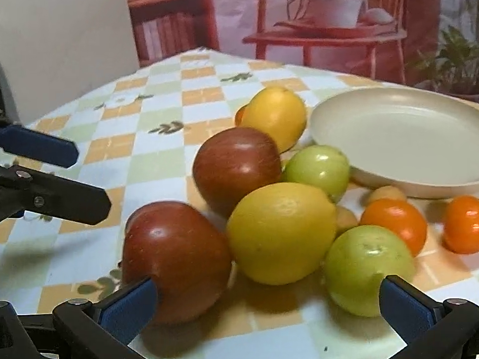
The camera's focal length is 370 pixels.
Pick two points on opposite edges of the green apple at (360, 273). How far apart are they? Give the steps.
Real size ~ 4.8 cm
Edge pixels: (334, 303), (396, 234)
Apparent size = sqrt((396 - 334)**2 + (303 - 234)**2) = 93 px
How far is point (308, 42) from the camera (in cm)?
91.8
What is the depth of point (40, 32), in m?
1.015
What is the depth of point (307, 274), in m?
0.199
